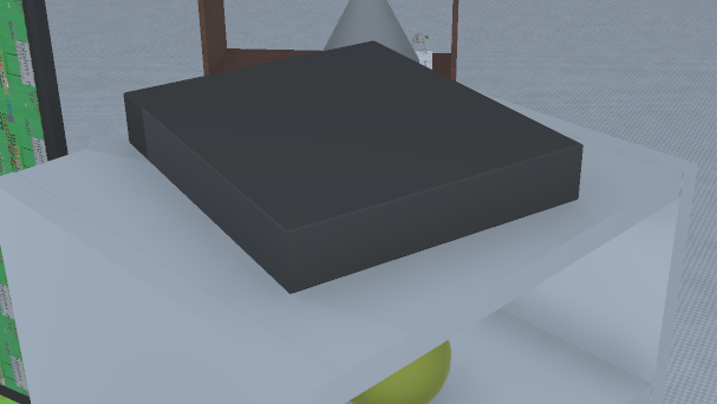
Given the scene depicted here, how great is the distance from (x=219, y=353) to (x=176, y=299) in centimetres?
3.3

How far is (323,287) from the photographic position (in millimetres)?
462

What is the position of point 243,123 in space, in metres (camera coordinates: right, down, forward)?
(-0.060, -0.041, 0.547)

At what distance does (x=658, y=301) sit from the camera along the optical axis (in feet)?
1.969

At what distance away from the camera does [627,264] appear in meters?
0.607

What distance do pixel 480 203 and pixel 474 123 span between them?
0.063 m

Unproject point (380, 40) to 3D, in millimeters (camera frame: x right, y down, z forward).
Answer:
(19, -134, 869)

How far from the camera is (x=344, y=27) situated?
877 millimetres

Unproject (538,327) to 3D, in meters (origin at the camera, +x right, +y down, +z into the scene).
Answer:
(0.116, 0.082, 0.678)

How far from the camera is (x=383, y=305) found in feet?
1.471

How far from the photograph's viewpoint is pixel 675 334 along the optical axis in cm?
232.9

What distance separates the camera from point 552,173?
1.690 ft

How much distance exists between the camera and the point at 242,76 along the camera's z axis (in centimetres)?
61.0

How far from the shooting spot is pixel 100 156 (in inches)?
23.16
